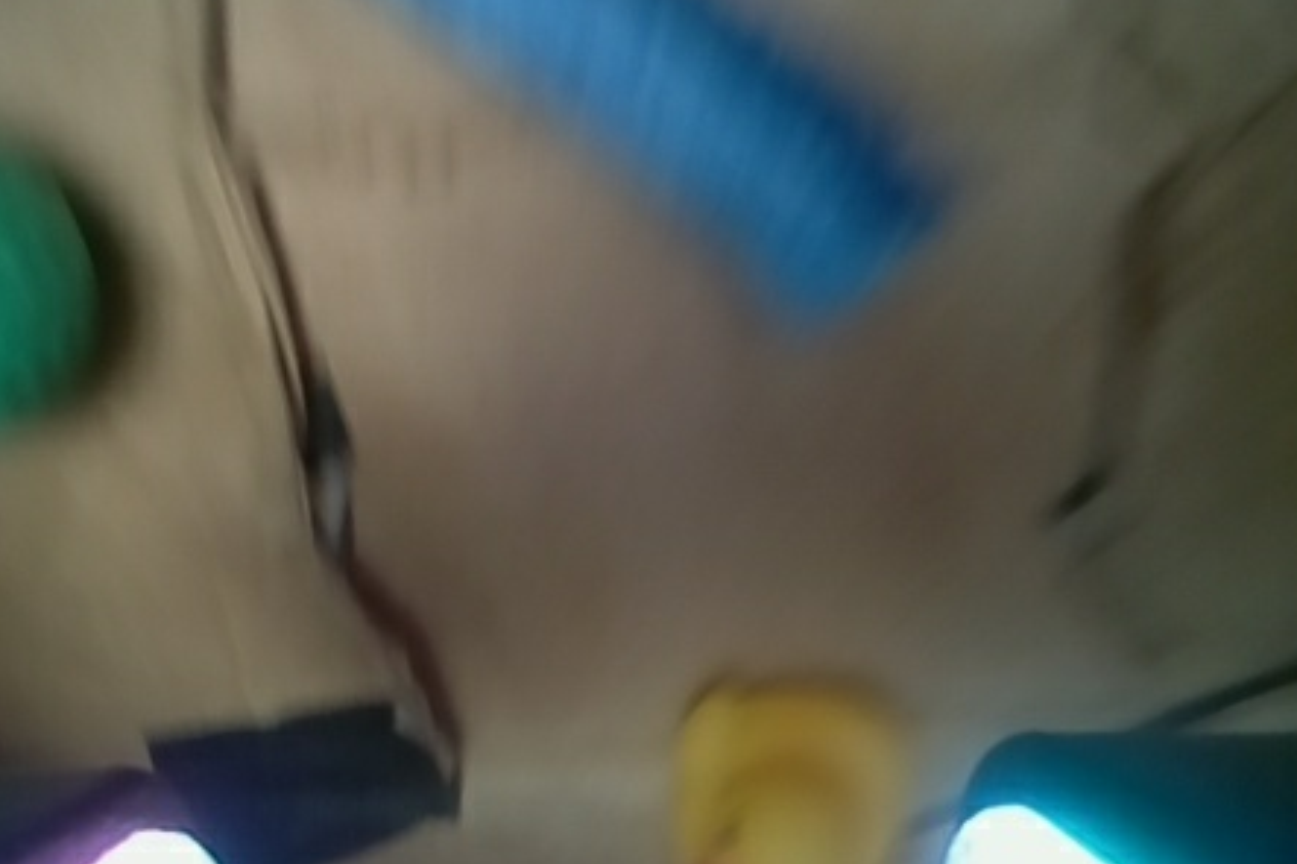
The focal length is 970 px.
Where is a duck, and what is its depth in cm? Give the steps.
Position in the image: (791, 803)
Opposite edges: (671, 803), (903, 803)
Apparent span = 903 - 671 = 232 px
True span ≈ 3.6 cm
Depth = focal length * true span / apparent span = 970 * 3.6 / 232 = 15.1 cm
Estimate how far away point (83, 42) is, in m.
0.123
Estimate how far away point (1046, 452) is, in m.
0.127
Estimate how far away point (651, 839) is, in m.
0.155
